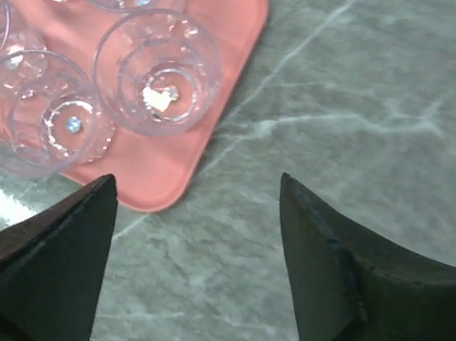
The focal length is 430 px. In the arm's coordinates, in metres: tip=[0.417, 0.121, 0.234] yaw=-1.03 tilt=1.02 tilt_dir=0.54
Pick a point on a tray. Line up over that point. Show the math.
Tray: pixel (152, 168)
Where the gripper would land: (209, 191)
Offset right in the image ≈ -0.046 m
Offset up in the image ≈ 0.018 m
Image right, in the arm's axes = (cos(yaw), sin(yaw)) = (cos(-1.03), sin(-1.03)) = (0.515, -0.857)
Image up, in the arm's axes = (-sin(yaw), cos(yaw)) = (0.857, 0.515)
Move = offset right × image right + offset up × image up = -0.046 × (0.515, -0.857) + 0.018 × (0.857, 0.515) = (-0.008, 0.049) m
New position = tip + move = (0.417, 0.121) + (-0.008, 0.049) = (0.409, 0.170) m
Length of the move = √((-0.008)² + 0.049²) = 0.050 m
Lined up already (within 0.02 m)? 0.050 ≥ 0.02, so no
